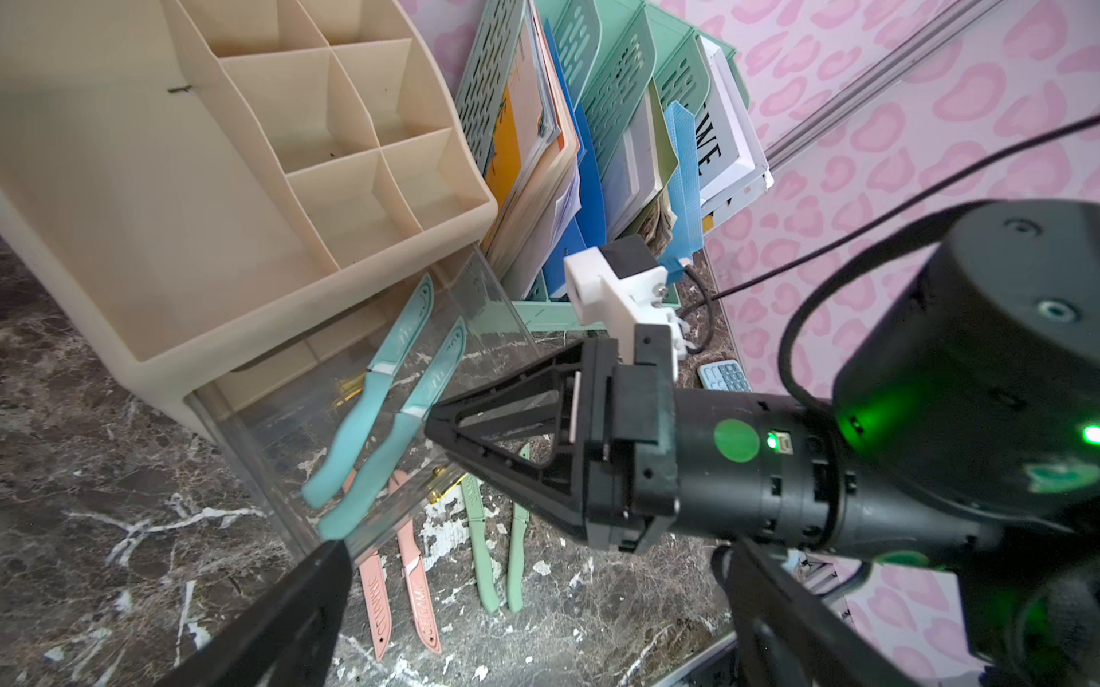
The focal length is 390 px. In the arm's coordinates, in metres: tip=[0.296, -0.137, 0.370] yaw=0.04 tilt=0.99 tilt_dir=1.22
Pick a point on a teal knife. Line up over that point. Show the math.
Teal knife: at (399, 347)
Going straight down, the gripper lands at: (351, 534)
Gap right in the picture: about -0.010 m, ignoring height (the point only appears right of the landing spot because of the viewpoint)
Gap up in the picture: about 0.119 m
Picture right, in the arm's axes = (cos(yaw), sin(yaw)) = (cos(0.04), sin(0.04)) = (0.999, 0.040)
Picture up, in the arm's axes = (-sin(yaw), cos(yaw)) = (-0.040, 0.999)
Move = gap right * picture right + gap up * picture up = -0.010 * (0.999, 0.040) + 0.119 * (-0.040, 0.999) = (-0.015, 0.118) m
New position = tip + move = (0.296, -0.137) + (-0.015, 0.118) = (0.281, -0.019) m
Distance to move = sqrt((-0.015)^2 + 0.118^2) = 0.119 m
Lined up already (within 0.02 m)? 0.119 >= 0.02, so no
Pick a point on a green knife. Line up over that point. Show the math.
Green knife: at (479, 523)
Going straight down, the gripper lands at: (351, 534)
Gap right in the picture: about 0.130 m
Gap up in the picture: about 0.009 m
Picture right, in the arm's axes = (cos(yaw), sin(yaw)) = (cos(0.04), sin(0.04)) = (0.999, 0.040)
Picture up, in the arm's axes = (-sin(yaw), cos(yaw)) = (-0.040, 0.999)
Move = gap right * picture right + gap up * picture up = 0.130 * (0.999, 0.040) + 0.009 * (-0.040, 0.999) = (0.130, 0.014) m
New position = tip + move = (0.296, -0.137) + (0.130, 0.014) = (0.426, -0.123) m
Distance to move = sqrt(0.130^2 + 0.014^2) = 0.131 m
Lined up already (within 0.02 m)? 0.131 >= 0.02, so no
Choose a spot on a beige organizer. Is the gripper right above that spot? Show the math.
Beige organizer: at (215, 210)
Going straight down, the gripper lands at: (351, 534)
Gap right in the picture: about -0.119 m
Gap up in the picture: about 0.147 m
Picture right, in the arm's axes = (cos(yaw), sin(yaw)) = (cos(0.04), sin(0.04)) = (0.999, 0.040)
Picture up, in the arm's axes = (-sin(yaw), cos(yaw)) = (-0.040, 0.999)
Move = gap right * picture right + gap up * picture up = -0.119 * (0.999, 0.040) + 0.147 * (-0.040, 0.999) = (-0.125, 0.142) m
New position = tip + move = (0.296, -0.137) + (-0.125, 0.142) = (0.171, 0.005) m
Distance to move = sqrt((-0.125)^2 + 0.142^2) = 0.189 m
Lined up (within 0.02 m)? 0.189 >= 0.02, so no
